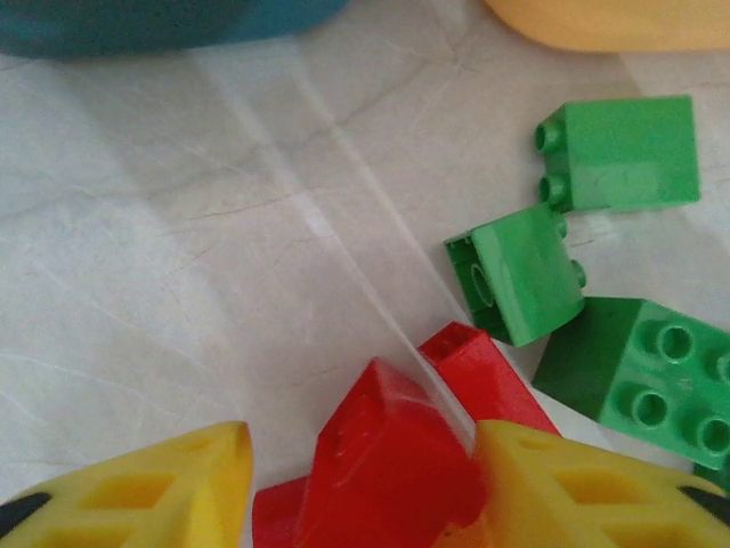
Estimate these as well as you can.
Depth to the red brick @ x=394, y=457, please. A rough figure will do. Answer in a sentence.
Measured from the camera, the red brick @ x=394, y=457 is 7cm away.
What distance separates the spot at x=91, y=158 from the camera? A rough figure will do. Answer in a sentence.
The distance from the camera to the spot at x=91, y=158 is 14cm.
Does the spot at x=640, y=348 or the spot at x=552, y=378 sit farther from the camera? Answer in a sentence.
Of the spot at x=640, y=348 and the spot at x=552, y=378, the camera is farther from the spot at x=552, y=378.
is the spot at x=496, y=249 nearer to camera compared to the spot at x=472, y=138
yes
